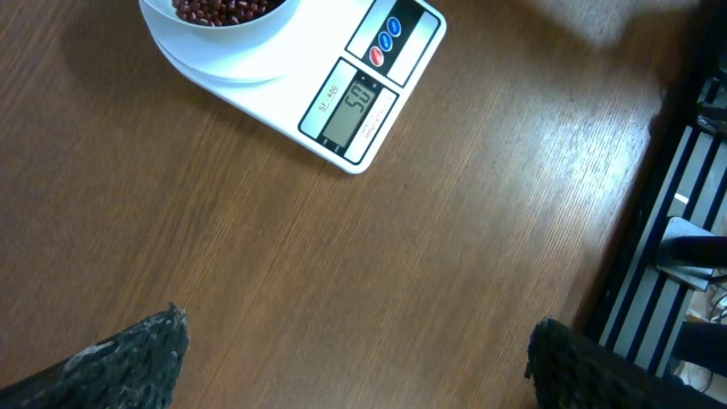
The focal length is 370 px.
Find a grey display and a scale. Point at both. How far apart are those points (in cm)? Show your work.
Grey display: pixel (357, 100), depth ~ 28.9 cm
Scale: pixel (324, 81), depth ~ 28.4 cm
Offset across the image ~ 2.9 cm
Depth offset = 28.9 - 28.4 = 0.5 cm
Distance = sqrt(offset across the image**2 + depth offset**2) = sqrt(2.9**2 + 0.5**2) = 2.9 cm
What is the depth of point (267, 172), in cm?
29.8
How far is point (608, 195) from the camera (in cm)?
32.1
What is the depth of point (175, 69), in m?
0.298
